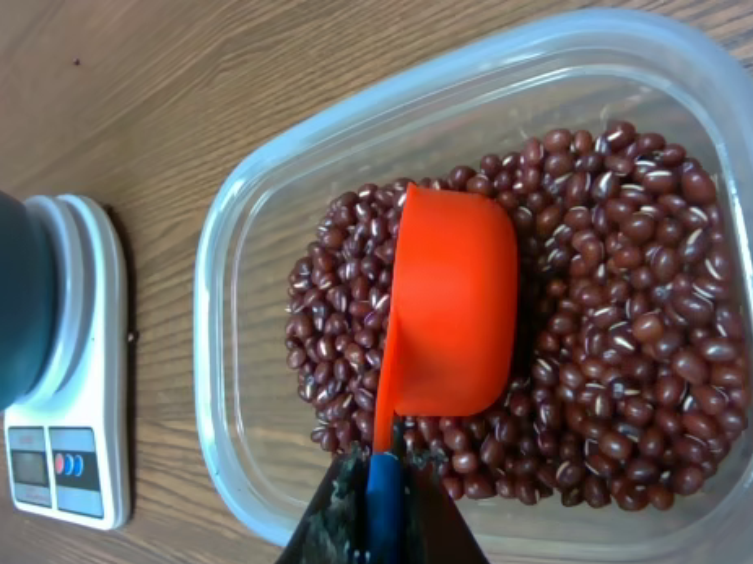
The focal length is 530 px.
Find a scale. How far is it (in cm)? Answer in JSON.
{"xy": [65, 421], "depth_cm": 33.7}
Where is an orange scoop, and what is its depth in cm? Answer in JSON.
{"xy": [456, 273], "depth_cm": 12.0}
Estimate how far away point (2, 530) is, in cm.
43.8
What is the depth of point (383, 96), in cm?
13.0
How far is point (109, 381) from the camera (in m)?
0.318
